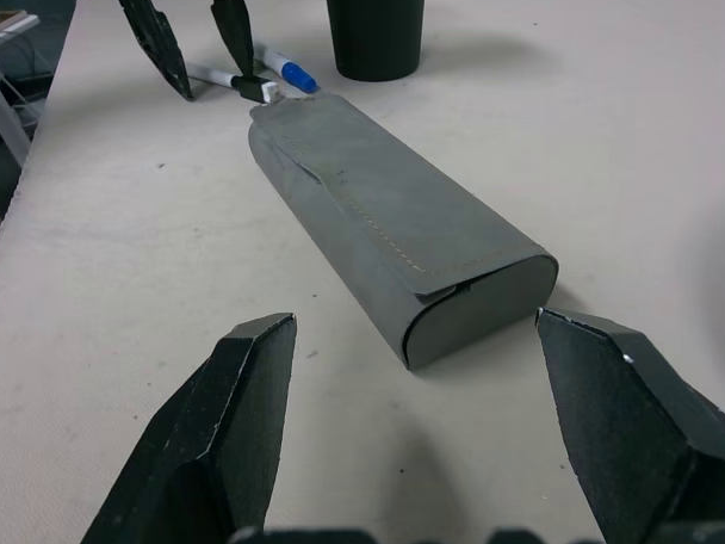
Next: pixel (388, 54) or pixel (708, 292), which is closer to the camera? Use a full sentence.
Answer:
Between pixel (388, 54) and pixel (708, 292), the lens is nearest to pixel (708, 292).
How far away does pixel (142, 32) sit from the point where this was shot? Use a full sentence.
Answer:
Along the camera's viewing axis, pixel (142, 32) is 27.4 cm out.
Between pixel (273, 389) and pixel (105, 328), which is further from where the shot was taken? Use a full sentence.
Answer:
Seen from the camera, of pixel (105, 328) and pixel (273, 389) the further one is pixel (105, 328).
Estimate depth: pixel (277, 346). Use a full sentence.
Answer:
The z-distance from the camera to pixel (277, 346) is 8.8 cm.
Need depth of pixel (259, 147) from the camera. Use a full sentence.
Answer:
The scene depth at pixel (259, 147) is 22.2 cm.
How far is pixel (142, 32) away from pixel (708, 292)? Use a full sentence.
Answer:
Measured in 3D, the distance from pixel (142, 32) to pixel (708, 292) is 31.2 cm.
